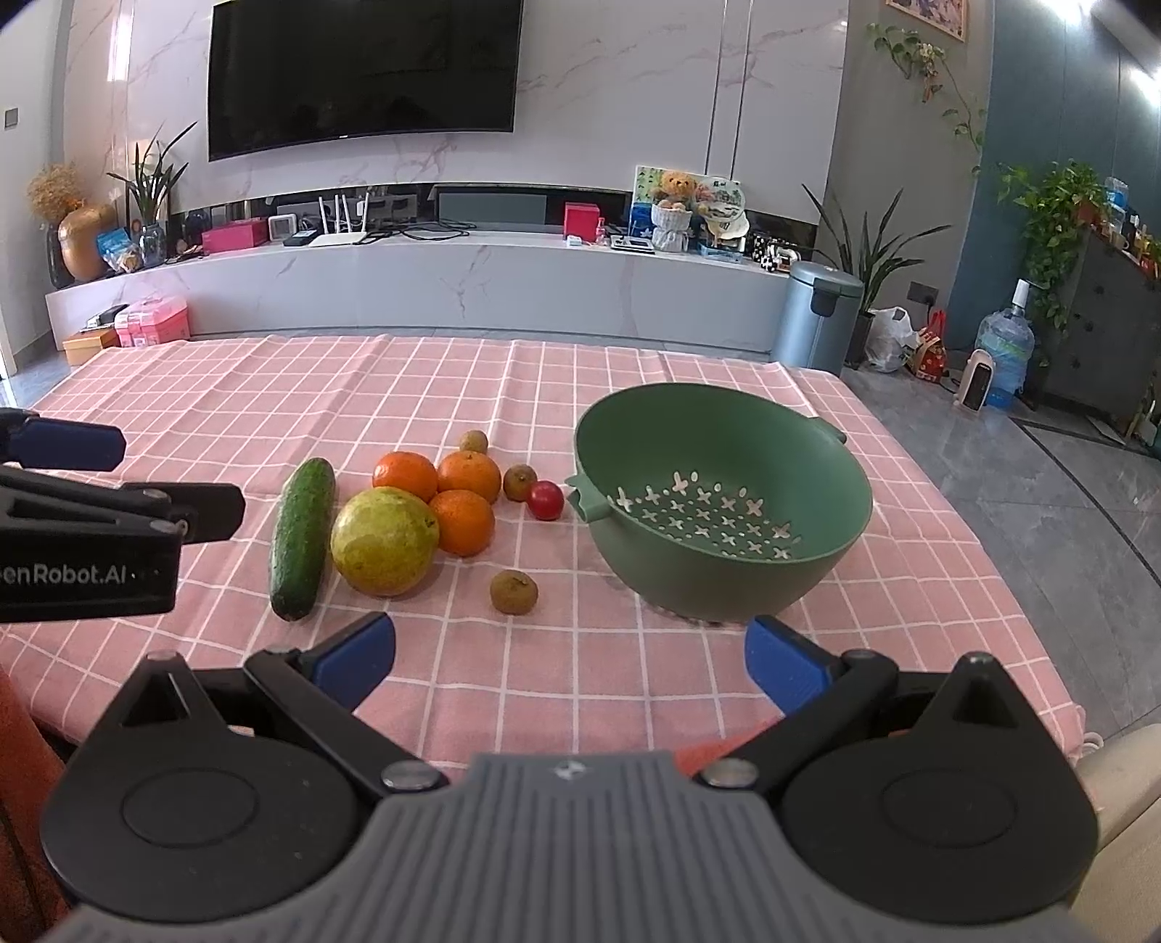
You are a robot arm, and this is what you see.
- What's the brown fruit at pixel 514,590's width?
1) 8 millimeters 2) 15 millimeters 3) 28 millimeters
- 3
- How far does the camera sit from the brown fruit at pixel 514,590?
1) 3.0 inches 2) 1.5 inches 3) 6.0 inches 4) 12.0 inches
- 4
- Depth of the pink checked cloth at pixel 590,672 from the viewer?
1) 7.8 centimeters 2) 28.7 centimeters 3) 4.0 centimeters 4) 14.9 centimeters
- 2
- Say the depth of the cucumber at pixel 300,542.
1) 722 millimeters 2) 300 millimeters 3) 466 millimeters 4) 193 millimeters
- 2
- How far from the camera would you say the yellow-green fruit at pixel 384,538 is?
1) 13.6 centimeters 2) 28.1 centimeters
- 2
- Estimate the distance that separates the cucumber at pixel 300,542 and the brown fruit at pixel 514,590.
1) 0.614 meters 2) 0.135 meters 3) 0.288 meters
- 2
